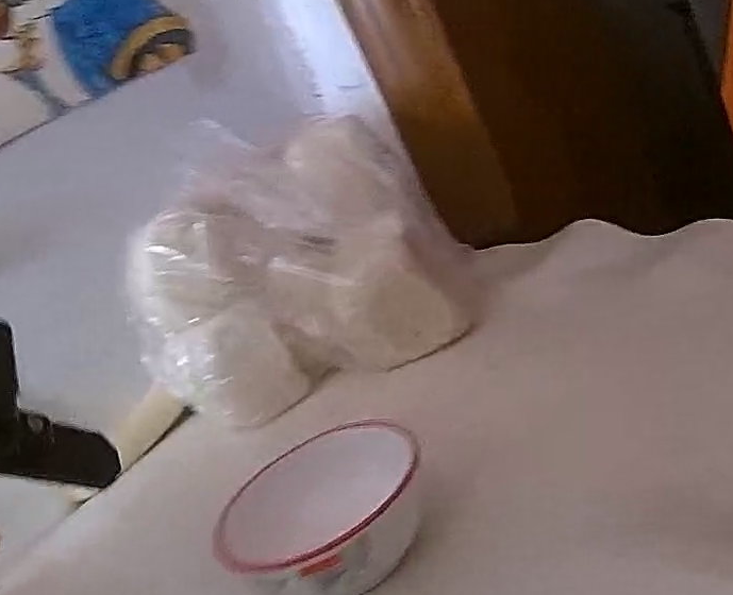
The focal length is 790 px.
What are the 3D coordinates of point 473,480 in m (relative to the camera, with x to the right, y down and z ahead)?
(0.045, 0.077, 0.324)

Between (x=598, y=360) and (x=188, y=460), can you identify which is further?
(x=188, y=460)

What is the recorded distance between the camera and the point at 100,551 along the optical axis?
0.421 meters

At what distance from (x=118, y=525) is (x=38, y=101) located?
0.966 feet

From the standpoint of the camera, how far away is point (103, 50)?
0.543 metres

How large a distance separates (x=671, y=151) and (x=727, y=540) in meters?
0.573

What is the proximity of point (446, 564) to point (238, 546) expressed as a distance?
0.085 m

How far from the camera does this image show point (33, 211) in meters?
0.504

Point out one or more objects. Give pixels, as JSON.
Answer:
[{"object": "small bowl", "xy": [328, 512]}]

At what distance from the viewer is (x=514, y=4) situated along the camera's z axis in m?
0.618

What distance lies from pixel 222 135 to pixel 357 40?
179 mm

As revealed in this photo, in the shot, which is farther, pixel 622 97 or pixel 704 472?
pixel 622 97

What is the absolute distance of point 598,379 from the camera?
0.355 metres

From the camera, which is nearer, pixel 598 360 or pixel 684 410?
pixel 684 410

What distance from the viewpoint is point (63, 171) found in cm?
51.9

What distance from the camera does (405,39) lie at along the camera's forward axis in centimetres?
57.3

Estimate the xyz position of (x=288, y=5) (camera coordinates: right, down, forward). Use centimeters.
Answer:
(-6.9, -25.1, 63.7)

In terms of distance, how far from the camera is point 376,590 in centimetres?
28.5
